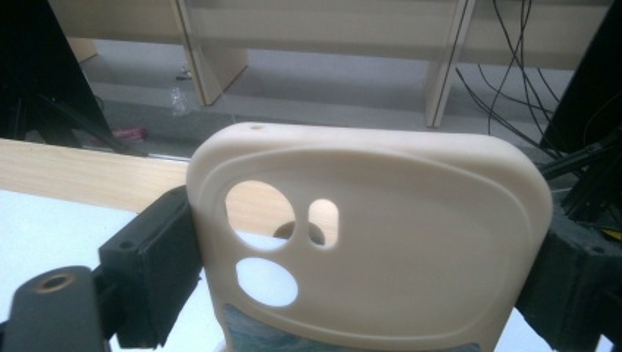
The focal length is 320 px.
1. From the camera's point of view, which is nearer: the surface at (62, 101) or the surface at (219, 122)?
surface at (62, 101)
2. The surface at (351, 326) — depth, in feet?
0.3
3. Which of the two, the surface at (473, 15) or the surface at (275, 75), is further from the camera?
surface at (275, 75)
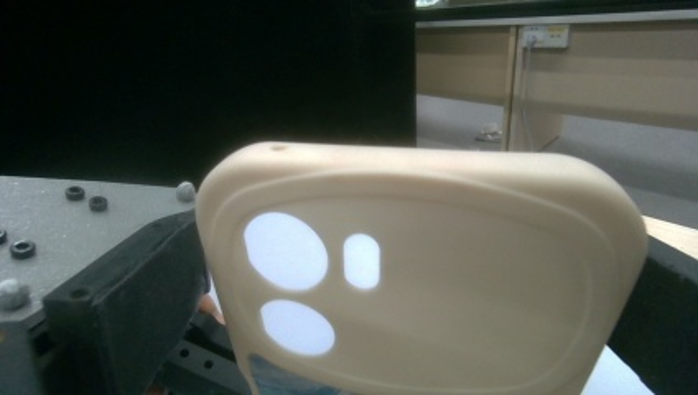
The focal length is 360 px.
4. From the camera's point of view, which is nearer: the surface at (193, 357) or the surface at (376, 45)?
surface at (193, 357)
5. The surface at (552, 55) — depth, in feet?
4.6
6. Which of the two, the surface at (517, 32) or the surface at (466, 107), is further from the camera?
surface at (466, 107)
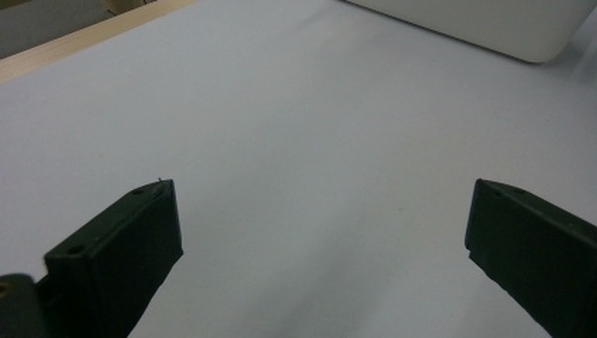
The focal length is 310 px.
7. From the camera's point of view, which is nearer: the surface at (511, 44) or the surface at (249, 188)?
surface at (249, 188)
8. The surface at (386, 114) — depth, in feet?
0.8
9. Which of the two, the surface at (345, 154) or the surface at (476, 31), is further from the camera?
surface at (476, 31)
